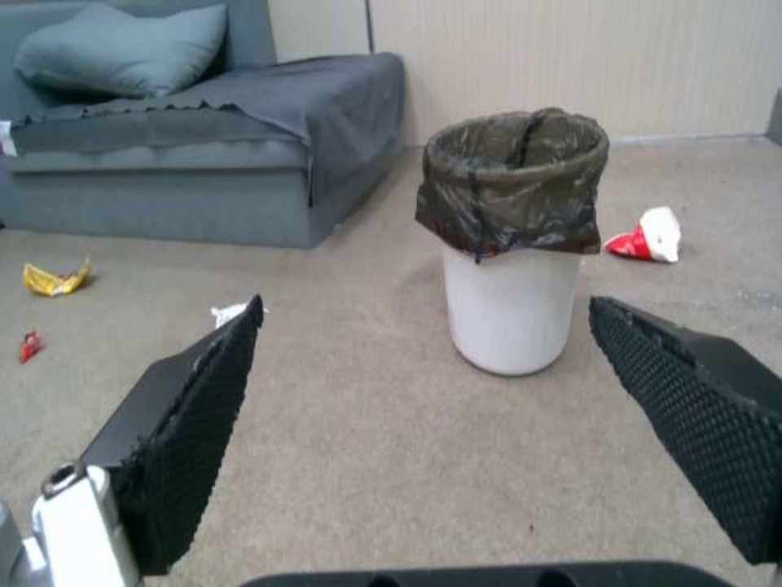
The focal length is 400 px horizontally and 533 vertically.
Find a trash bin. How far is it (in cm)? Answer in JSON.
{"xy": [509, 188], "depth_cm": 50.5}
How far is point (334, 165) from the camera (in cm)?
106.3
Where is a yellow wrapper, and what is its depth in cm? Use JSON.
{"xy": [47, 284], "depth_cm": 109.9}
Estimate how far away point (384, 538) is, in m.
0.461
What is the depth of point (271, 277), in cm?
100.3
